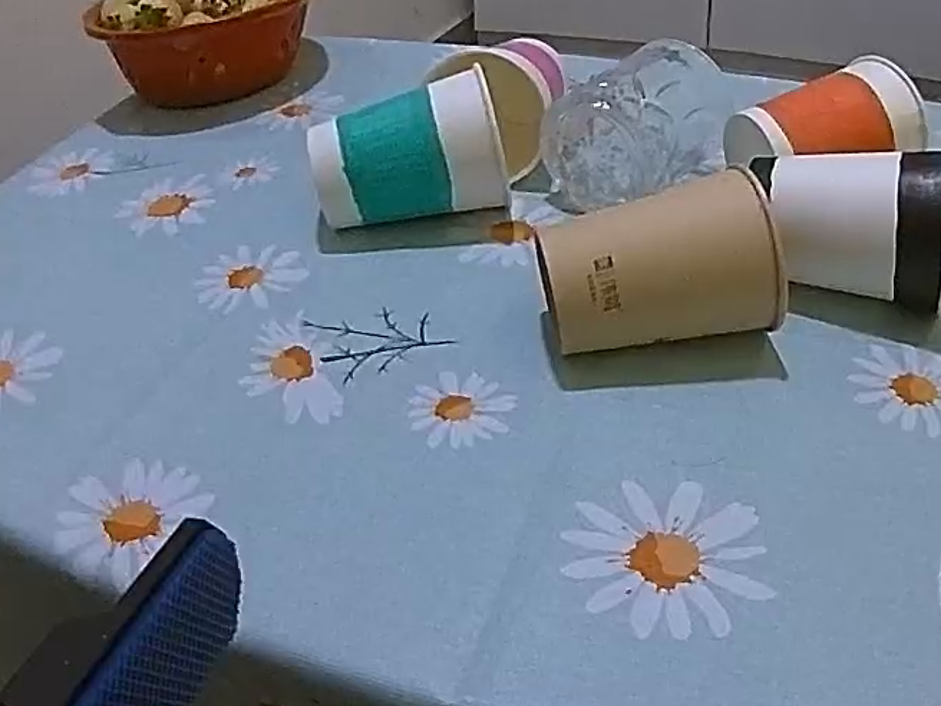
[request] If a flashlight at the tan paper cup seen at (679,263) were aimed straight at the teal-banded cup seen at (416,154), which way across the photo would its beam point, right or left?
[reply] Left.
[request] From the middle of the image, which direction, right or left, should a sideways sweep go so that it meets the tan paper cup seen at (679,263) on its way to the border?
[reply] Right.
